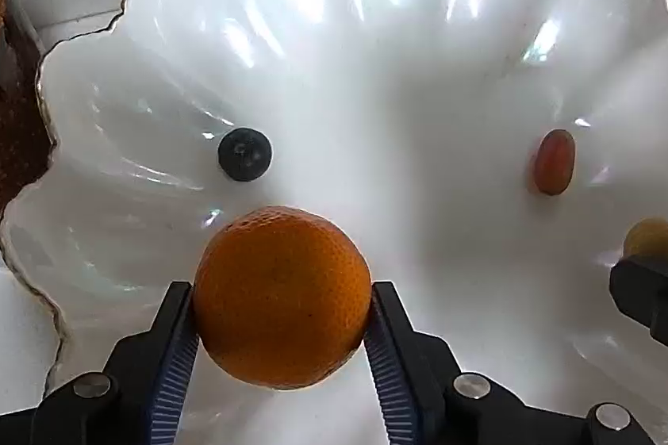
Q: Is the width of the blueberry over 3.9 centimetres? Reply YES or NO.
A: NO
Q: To end up at the blueberry, should the small reddish oval fruit at (555,160) be nudged left or right?
A: left
